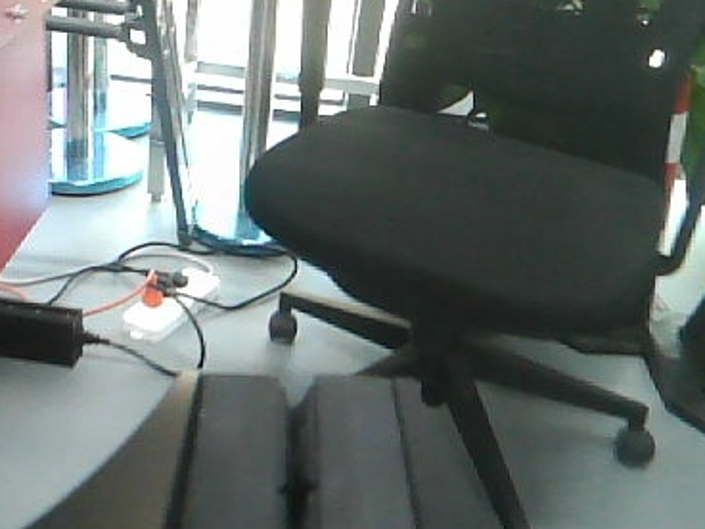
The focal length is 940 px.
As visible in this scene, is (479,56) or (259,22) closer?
(479,56)

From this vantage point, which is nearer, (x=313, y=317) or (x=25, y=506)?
(x=25, y=506)

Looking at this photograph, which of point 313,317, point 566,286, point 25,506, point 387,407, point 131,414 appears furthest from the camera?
point 313,317

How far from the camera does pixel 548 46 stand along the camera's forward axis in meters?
1.401

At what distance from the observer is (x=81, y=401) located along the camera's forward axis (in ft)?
4.844

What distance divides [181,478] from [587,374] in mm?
1719

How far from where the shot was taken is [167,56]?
4.691ft

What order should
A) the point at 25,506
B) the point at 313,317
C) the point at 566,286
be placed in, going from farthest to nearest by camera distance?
the point at 313,317, the point at 25,506, the point at 566,286

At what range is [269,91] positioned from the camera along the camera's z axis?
6.237 ft

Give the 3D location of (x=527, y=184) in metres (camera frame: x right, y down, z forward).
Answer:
(0.234, -0.107, 1.283)

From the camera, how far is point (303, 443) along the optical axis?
98 mm

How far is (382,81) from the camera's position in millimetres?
1515

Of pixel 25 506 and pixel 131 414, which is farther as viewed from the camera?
pixel 131 414

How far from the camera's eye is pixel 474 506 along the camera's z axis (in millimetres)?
92

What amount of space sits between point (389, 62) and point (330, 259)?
498 mm

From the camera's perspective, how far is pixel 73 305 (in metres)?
1.693

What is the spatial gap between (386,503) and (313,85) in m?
1.319

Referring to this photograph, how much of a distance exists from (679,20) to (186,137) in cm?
83.7

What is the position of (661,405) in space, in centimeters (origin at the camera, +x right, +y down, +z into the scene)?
(52.9, 24.1, 168.7)

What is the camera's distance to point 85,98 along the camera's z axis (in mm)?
2090

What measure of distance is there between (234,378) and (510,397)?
1576mm

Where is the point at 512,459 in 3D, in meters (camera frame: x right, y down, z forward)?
(0.246, 0.300, 1.499)

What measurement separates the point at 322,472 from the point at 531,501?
139.4 centimetres
